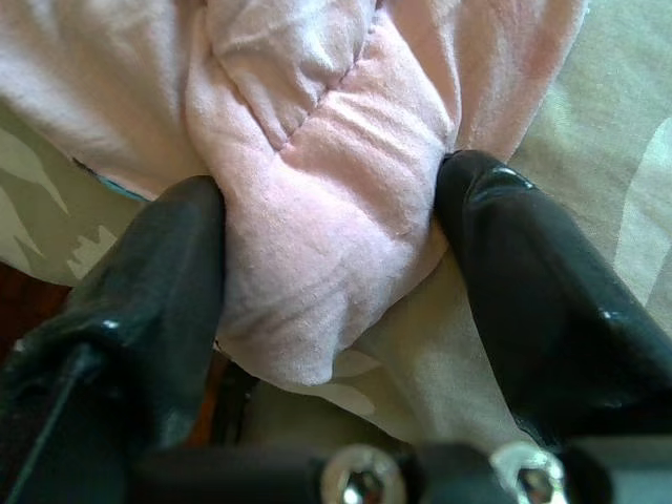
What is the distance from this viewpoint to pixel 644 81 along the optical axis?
90mm

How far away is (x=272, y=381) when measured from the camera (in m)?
0.094

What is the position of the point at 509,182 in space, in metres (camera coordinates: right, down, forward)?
(0.033, -0.012, 0.078)

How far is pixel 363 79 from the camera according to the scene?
0.086m

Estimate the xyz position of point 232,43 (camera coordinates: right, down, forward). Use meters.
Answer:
(-0.019, -0.039, 0.079)

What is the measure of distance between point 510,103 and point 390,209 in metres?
0.040

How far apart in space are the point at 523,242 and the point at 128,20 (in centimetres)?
7.9

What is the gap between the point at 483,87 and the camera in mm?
95

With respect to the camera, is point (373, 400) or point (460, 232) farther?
point (373, 400)

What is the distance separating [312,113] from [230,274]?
36 mm

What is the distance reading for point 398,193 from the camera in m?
0.086

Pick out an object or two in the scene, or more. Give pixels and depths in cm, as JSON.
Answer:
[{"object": "pink cartoon-print quilt", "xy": [315, 263], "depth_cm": 8.1}]

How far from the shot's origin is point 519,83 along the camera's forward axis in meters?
0.095

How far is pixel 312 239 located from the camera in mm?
80

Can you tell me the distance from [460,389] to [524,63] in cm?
7.5

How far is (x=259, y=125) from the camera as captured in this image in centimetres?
8.5
